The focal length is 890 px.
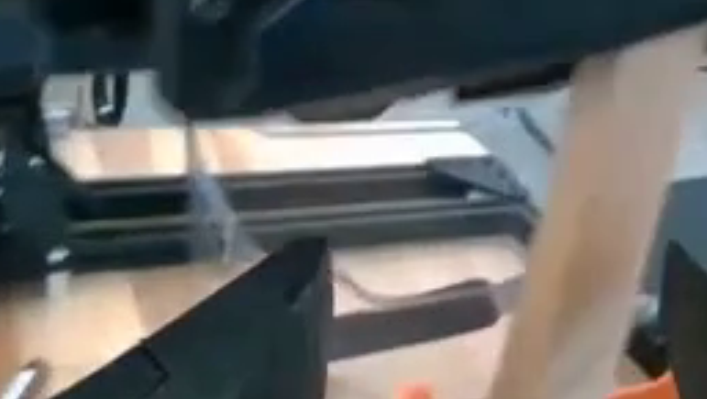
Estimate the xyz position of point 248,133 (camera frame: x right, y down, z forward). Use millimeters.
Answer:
(-79, -52, 688)

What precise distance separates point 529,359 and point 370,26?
48 mm

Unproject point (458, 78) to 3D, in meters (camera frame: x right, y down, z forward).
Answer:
(0.012, -0.014, 0.102)

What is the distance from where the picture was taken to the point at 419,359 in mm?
500

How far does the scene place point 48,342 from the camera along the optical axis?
0.47m

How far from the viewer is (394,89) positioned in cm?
10.7

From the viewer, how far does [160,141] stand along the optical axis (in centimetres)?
66.2

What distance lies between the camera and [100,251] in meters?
0.53

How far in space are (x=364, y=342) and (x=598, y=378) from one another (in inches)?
13.69

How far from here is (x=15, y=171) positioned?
0.55 meters

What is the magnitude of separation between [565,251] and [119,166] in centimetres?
54.4

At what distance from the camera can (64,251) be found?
0.51 m

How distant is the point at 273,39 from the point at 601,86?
4.3 cm

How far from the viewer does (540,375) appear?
4.57 inches

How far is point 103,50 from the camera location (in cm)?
12.8

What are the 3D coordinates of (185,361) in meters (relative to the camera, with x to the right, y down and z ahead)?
(-0.013, 0.013, 0.074)
